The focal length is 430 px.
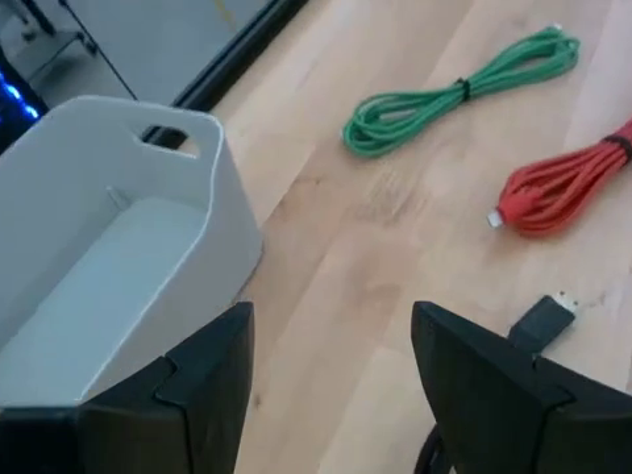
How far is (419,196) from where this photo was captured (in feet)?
0.81

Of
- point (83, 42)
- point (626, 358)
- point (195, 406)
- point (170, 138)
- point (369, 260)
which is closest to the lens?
point (195, 406)

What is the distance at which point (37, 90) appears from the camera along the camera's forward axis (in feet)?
8.36

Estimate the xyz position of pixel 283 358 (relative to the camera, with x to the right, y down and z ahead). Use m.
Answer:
(-0.016, 0.060, 0.208)

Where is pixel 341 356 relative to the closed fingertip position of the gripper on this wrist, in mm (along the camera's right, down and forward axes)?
(8, 36, 93)

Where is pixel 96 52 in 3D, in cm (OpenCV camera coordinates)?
(-142.6, -120.2, 268.8)

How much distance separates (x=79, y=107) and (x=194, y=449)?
245 mm

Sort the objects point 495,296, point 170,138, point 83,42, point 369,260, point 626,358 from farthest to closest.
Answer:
point 83,42 > point 170,138 > point 369,260 > point 495,296 > point 626,358

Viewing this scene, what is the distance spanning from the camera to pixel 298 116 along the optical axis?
0.32m

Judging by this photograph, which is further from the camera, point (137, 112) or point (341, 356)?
point (137, 112)

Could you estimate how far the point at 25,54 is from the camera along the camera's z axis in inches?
104.51

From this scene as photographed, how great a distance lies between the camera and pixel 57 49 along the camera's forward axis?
8.458 ft

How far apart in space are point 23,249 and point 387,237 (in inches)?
8.57

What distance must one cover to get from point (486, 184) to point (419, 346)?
0.542 feet

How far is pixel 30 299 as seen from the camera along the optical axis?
0.26 metres

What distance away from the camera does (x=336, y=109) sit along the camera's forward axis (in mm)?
314

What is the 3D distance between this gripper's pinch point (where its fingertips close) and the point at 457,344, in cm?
3.5

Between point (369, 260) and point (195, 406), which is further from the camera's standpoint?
point (369, 260)

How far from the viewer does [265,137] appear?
31.6cm

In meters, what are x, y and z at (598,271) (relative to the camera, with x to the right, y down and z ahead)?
(0.127, 0.016, 0.198)

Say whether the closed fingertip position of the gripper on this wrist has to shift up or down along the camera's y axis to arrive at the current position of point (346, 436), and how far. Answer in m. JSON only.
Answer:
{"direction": "down", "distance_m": 0.064}

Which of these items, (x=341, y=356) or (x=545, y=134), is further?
(x=545, y=134)

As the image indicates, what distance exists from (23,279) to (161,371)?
242 millimetres

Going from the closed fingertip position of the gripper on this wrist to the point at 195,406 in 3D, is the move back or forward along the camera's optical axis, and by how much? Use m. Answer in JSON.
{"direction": "back", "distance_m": 0.048}

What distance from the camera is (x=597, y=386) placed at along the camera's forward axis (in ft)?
0.22

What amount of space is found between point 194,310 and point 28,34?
360.8 centimetres

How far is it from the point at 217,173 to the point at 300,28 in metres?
0.27
